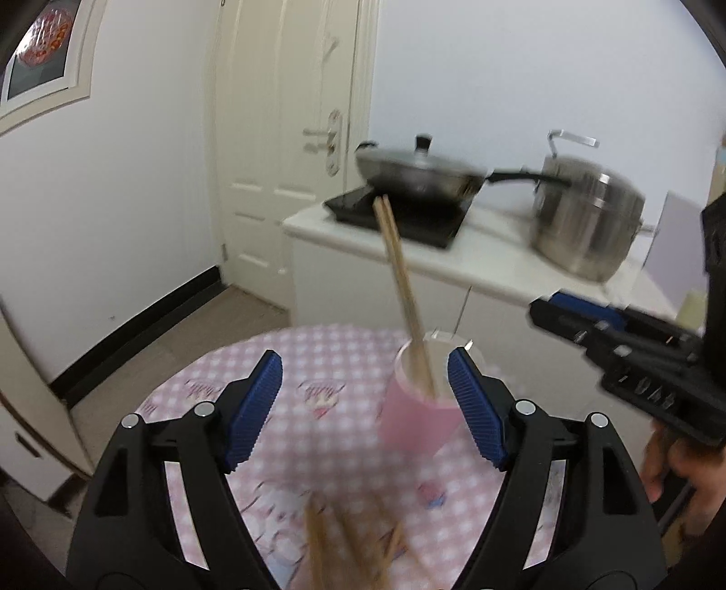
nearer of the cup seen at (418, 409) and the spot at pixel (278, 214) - The cup seen at (418, 409).
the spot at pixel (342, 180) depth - 0.997 meters.
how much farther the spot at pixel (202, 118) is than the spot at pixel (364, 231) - 0.579 meters.
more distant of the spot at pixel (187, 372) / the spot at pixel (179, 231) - The spot at pixel (179, 231).
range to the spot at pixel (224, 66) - 0.943 meters.
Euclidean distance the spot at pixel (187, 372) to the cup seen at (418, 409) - 0.295 meters.
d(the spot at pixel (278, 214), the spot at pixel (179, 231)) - 0.638 meters.
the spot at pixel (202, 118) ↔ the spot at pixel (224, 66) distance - 0.323 meters.
